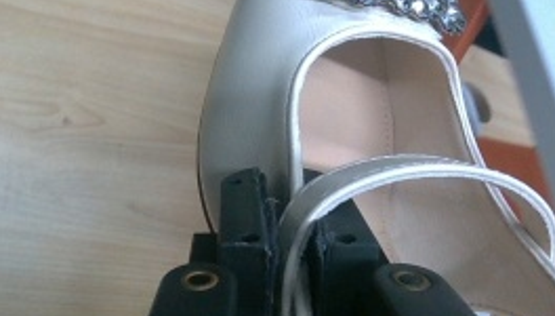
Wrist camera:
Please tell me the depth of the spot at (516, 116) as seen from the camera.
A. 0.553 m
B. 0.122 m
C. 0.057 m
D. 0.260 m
A.
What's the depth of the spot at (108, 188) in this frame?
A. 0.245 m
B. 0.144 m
A.
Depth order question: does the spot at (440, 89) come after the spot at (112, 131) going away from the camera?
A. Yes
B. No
B.
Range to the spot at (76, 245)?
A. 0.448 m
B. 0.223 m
B.
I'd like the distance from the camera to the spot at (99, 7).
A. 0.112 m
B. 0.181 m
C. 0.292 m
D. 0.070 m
C.
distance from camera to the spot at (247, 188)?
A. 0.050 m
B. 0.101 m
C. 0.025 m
B.
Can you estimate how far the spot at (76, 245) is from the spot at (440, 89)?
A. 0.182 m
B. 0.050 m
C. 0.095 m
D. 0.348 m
A.
